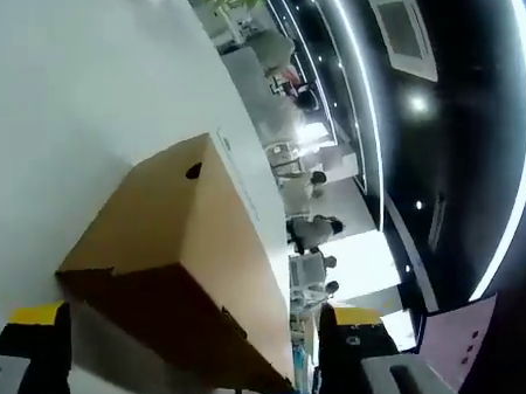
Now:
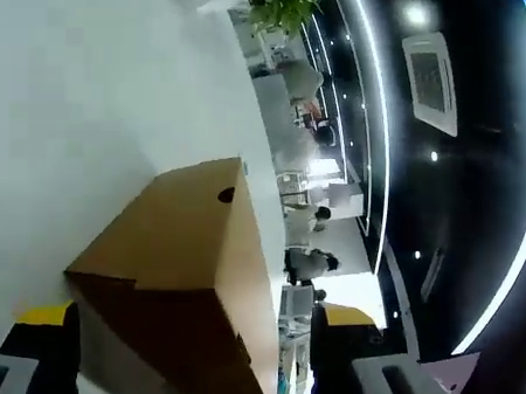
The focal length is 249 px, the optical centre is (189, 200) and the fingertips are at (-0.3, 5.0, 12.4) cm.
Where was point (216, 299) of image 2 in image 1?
[186, 273]
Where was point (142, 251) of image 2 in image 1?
[121, 237]
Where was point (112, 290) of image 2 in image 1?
[99, 284]
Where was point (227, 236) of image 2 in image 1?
[196, 211]
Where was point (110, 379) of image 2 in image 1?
[128, 376]
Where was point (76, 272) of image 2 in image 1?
[65, 272]
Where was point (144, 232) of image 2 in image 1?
[123, 221]
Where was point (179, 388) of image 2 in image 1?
[196, 374]
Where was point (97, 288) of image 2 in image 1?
[89, 287]
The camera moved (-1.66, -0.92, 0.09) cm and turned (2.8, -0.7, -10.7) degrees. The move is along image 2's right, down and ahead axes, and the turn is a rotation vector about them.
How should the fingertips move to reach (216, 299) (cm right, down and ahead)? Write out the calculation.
Match in image 1: (186, 273)
Lens distortion: small
With the camera's turn undone = (186, 273) rotated by (-2.8, 0.7, 10.7) degrees = (174, 285)
Disparity in x = 174 - 216 = -42 px
Pixels from centre = 174 - 189 = -15 px
Depth = (focal length × move right - pixels from centre × move ahead) / disparity = (249 × (-1.66) - (-15) × 0.09) / (-42) = (-413.34 - (-1.35)) / (-42) = -411.99 / (-42) = 9.8 cm
Right of the camera ≈ 1.1 cm
Down from the camera ≈ 4.2 cm
From the fingertips = (right, down, depth) - fingertips = (1.1, 4.2, 9.8) - (-0.3, 5.0, 12.4) = (1.4, -0.8, -2.6) cm
If I closed now, would that point be between the fingertips? maybe
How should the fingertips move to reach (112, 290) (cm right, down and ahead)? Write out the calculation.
Match in image 1: (99, 284)
Lens distortion: too large to triangulate
Estimated depth ≈ 13.3 cm
Right of the camera ≈ -4.5 cm
Down from the camera ≈ 5.3 cm
From the fingertips = (right, down, depth) - fingertips = (-4.5, 5.3, 13.3) - (-0.3, 5.0, 12.4) = (-4.2, 0.3, 0.9) cm
If I closed now, would that point be between the fingertips? maybe
